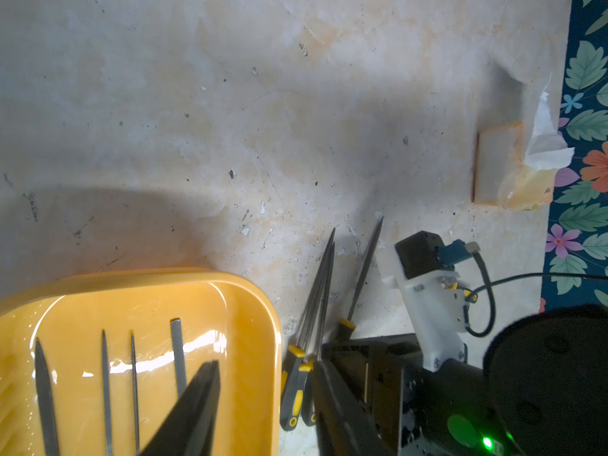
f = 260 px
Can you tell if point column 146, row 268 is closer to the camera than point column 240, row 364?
Yes
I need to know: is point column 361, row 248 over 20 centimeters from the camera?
Yes
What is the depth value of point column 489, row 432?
15.1 centimeters
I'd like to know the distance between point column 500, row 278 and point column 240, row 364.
46.2 centimeters
